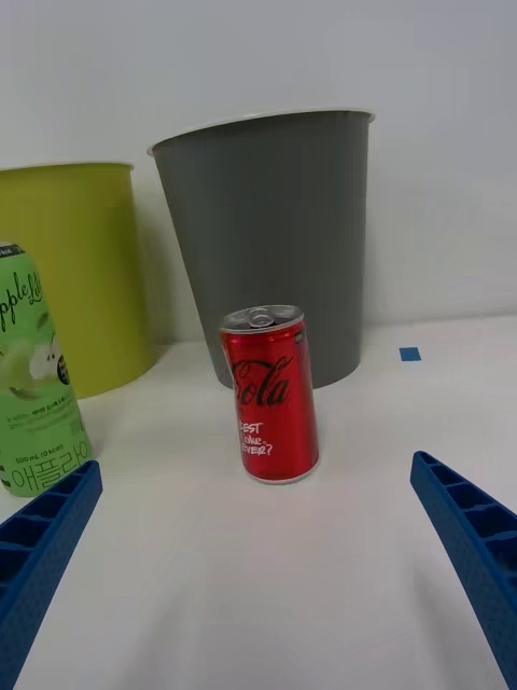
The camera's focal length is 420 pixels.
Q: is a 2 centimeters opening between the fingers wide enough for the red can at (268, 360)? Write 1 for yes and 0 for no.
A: 0
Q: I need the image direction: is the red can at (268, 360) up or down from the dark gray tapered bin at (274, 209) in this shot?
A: down
